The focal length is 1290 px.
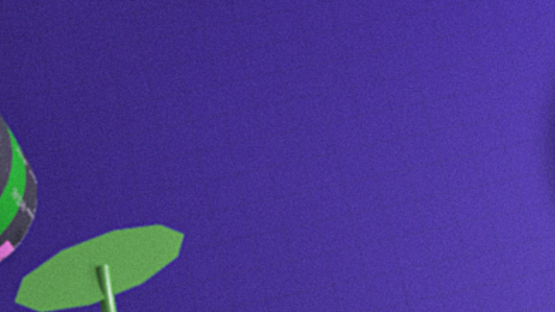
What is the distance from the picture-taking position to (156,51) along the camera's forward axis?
0.628 metres

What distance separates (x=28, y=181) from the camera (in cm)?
58.2

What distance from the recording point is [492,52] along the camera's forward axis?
24.45 inches

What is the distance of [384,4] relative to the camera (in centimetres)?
63.3
